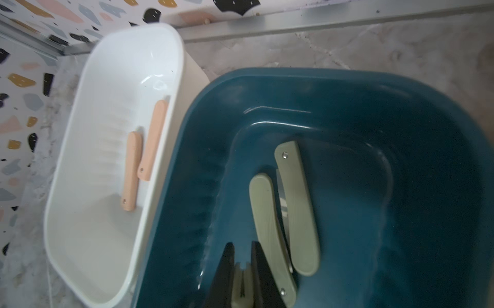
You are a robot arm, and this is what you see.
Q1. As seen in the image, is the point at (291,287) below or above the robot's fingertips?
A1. below

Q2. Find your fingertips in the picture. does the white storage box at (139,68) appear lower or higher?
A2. higher

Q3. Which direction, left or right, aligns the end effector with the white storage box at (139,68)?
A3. left

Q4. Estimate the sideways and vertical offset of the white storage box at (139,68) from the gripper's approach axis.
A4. 142 mm to the left, 78 mm up

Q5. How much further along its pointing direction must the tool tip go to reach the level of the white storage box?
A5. 193 mm

